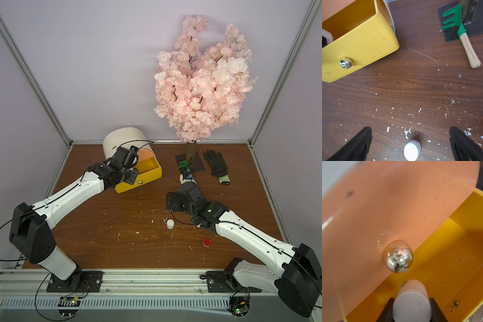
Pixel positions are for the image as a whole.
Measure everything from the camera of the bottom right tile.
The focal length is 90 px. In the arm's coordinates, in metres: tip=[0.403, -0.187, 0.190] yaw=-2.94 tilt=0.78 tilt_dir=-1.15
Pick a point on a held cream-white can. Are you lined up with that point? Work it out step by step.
Held cream-white can: at (410, 290)
Going straight down, the gripper lands at: (410, 300)
Gap right in the picture ≈ 0.006 m
Gap up in the picture ≈ 0.012 m
Picture right, in the arm's axes = (cos(yaw), sin(yaw)) = (cos(-2.94), sin(-2.94)) = (-0.980, -0.200)
Picture up, in the arm's axes = (-sin(yaw), cos(yaw)) = (0.200, -0.980)
Move = gap right * picture right + gap up * picture up = 0.006 * (-0.980, -0.200) + 0.012 * (0.200, -0.980) = (-0.003, -0.013) m
Target = tip + move = (0.403, -0.187) + (-0.003, -0.013) = (0.400, -0.200) m
Length of the move = sqrt((-0.003)^2 + (-0.013)^2) = 0.013 m
Lined up (within 0.02 m)? 0.013 < 0.02, so yes
